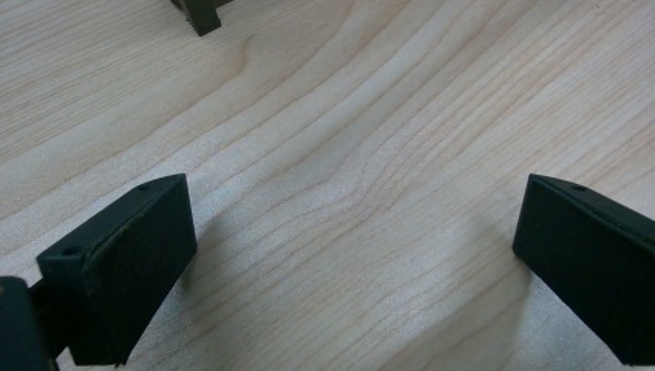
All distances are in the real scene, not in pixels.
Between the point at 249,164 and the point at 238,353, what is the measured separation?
0.181 feet

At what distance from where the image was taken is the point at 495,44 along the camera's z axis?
13.3 cm

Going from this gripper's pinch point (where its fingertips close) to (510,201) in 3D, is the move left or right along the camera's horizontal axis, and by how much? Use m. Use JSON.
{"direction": "right", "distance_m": 0.048}

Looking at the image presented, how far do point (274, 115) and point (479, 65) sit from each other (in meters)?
0.080

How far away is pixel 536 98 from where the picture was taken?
11.9 cm

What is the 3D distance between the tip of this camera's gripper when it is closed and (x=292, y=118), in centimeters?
3.7

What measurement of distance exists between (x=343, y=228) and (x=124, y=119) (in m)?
0.084

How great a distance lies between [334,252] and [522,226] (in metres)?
0.050

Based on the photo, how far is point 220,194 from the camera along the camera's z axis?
105 millimetres

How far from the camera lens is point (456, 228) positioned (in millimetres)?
101

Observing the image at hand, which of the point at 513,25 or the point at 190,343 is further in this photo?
the point at 513,25

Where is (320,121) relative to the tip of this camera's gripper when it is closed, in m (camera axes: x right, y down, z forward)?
(-0.012, -0.030, 0.001)

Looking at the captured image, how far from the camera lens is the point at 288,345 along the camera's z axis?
8.7 centimetres

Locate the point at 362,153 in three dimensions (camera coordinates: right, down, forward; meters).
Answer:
(0.011, -0.011, 0.111)

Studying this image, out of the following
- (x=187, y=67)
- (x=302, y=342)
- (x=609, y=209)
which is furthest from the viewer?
(x=187, y=67)

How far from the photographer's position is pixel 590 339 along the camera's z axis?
0.262ft

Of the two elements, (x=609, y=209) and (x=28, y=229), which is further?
(x=28, y=229)

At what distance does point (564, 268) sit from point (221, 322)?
84 mm

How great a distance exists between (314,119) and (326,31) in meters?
0.043

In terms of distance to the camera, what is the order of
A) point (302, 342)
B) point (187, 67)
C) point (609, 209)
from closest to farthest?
point (609, 209), point (302, 342), point (187, 67)

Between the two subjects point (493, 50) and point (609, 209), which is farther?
point (493, 50)

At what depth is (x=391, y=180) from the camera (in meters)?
0.107

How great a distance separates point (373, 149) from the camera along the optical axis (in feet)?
0.367

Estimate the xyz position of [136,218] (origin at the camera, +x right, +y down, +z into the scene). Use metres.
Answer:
(-0.038, 0.006, 0.066)

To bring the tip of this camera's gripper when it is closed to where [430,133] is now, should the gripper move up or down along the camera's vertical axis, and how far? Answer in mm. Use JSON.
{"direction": "up", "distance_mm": 25}

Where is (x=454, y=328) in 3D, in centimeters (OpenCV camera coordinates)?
(3.4, 3.8, 9.0)

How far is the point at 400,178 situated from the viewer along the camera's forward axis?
0.107 metres
